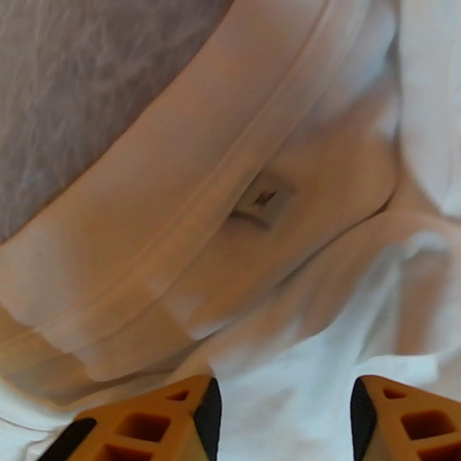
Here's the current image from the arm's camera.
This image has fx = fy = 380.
To put the cloth at 425,67 where the small tag at 267,198 is, should it go right or left in the photo?
Left.
Would the robot find the small tag at 267,198 narrow enough for its fingers, which open to 3 centimetres?
Yes.
To reach the small tag at 267,198 in this image, which way should the cloth at 425,67 go vertically?
Down.
